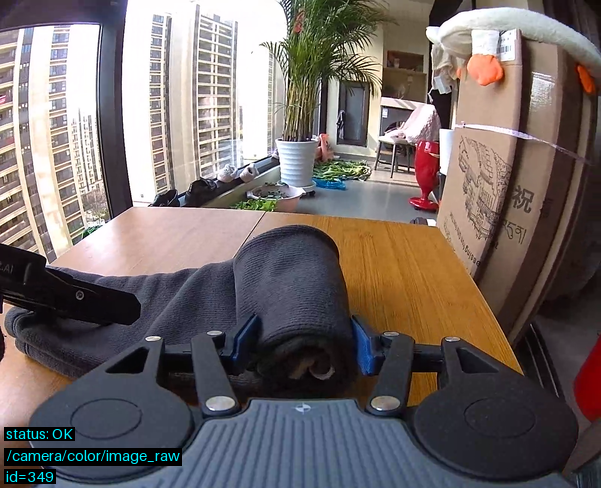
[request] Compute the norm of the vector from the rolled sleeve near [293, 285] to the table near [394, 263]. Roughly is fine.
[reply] 266mm
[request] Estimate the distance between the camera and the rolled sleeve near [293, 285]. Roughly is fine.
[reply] 140mm
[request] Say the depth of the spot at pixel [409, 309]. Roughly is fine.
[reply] 283mm
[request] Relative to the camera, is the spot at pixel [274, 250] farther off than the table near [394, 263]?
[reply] no
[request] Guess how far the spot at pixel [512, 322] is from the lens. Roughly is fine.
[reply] 462mm
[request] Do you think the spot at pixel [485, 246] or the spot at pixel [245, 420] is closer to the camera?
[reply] the spot at pixel [245, 420]
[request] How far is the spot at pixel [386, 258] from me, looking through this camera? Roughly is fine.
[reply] 383mm
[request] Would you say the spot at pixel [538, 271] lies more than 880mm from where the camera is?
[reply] no
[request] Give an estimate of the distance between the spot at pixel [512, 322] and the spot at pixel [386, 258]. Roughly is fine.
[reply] 363mm
